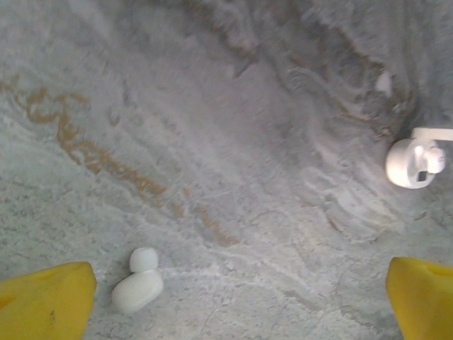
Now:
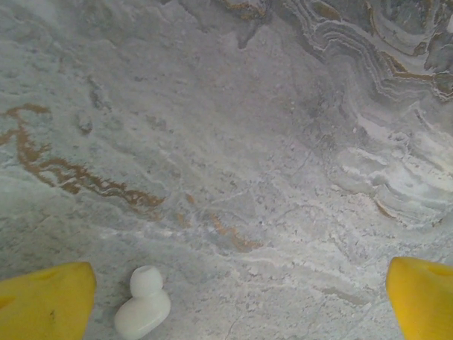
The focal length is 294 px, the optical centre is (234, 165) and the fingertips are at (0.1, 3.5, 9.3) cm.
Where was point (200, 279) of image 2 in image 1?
[186, 267]
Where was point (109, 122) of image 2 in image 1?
[133, 118]
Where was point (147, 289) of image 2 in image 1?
[145, 265]
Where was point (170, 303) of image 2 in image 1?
[162, 282]
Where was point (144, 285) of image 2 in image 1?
[144, 261]
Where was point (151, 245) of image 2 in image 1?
[150, 230]
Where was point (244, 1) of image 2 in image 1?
[240, 44]
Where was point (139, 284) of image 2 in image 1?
[139, 260]
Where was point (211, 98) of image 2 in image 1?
[211, 111]
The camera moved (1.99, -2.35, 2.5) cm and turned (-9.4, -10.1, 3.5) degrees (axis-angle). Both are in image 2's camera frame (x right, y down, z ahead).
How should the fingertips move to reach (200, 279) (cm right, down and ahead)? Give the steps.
Same point in image 1: (186, 267)
Lens distortion: small
With the camera's turn undone = (186, 267) rotated by (9.4, 10.1, -3.5) degrees = (244, 216)
Disparity in y = 216 - 279 = -63 px
Pixels from centre = 216 - 165 = 51 px
Depth = (focal length · move down - pixels from centre · move ahead) / disparity = (294 · (-2.35) - 51 · 2.5) / (-63) = (-690.9 - 127.5) / (-63) = -818.4 / (-63) = 13.0 cm
Right of the camera = (x - centre x) · depth / focal length = (200 - 234) · 13.0 / 294 = -1.5 cm
Down from the camera = (y - centre y) · depth / focal length = (279 - 165) · 13.0 / 294 = 5.0 cm
From the fingertips = (right, down, depth) - fingertips = (-1.5, 5.0, 13.0) - (0.1, 3.5, 9.3) = (-1.6, 1.5, 3.7) cm
Between the fingers? no
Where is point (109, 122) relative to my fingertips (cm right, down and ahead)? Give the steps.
Same point in image 1: (133, 118)
Lens distortion: small
With the camera's turn undone = (133, 118) rotated by (9.4, 10.1, -3.5) degrees = (181, 75)
Disparity in x = 181 - 109 = 72 px
Pixels from centre = 181 - 234 = -53 px
Depth = (focal length · move right - pixels from centre · move ahead) / disparity = (294 · 1.99 - (-53) · 2.5) / 72 = (585.06 - (-132.5)) / 72 = 717.56 / 72 = 10.0 cm
Right of the camera = (x - centre x) · depth / focal length = (109 - 234) · 10.0 / 294 = -4.3 cm
Down from the camera = (y - centre y) · depth / focal length = (122 - 165) · 10.0 / 294 = -1.5 cm
From the fingertips = (right, down, depth) - fingertips = (-4.3, -1.5, 10.0) - (0.1, 3.5, 9.3) = (-4.4, -5.0, 0.7) cm
Between the fingers? no
